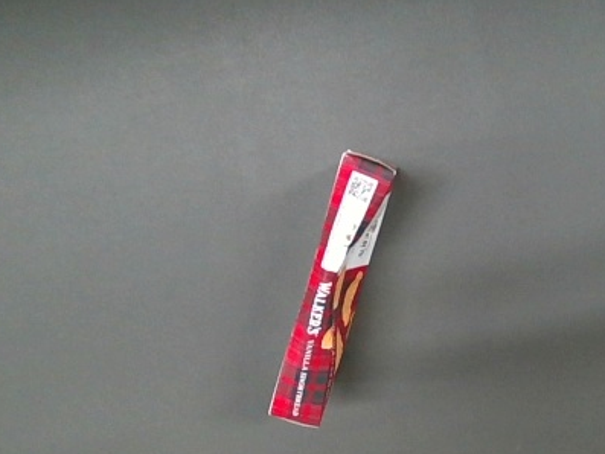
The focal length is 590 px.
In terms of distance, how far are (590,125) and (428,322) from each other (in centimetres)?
22.1

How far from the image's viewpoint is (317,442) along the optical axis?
22.04 inches

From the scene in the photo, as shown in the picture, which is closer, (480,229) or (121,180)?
(480,229)

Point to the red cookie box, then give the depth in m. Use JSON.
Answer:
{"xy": [336, 288], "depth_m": 0.440}

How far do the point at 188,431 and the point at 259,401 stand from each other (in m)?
0.08

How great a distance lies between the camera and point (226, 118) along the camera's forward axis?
53.7 centimetres

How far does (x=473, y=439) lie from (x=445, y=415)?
0.04m

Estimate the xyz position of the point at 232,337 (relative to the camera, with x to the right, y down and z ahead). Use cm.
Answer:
(-6.5, 10.4, 56.0)

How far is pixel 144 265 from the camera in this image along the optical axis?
22.25 inches

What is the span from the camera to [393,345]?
0.54m

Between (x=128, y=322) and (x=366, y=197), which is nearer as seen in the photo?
(x=366, y=197)

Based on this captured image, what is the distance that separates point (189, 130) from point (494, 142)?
0.27 meters

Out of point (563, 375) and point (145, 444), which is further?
point (145, 444)

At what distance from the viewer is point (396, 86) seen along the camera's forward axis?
51.0 centimetres

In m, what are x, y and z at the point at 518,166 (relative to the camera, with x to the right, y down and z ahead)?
(0.187, -0.052, 0.500)

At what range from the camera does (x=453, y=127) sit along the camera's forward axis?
506 millimetres

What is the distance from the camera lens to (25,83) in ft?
1.84

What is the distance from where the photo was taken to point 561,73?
486 mm
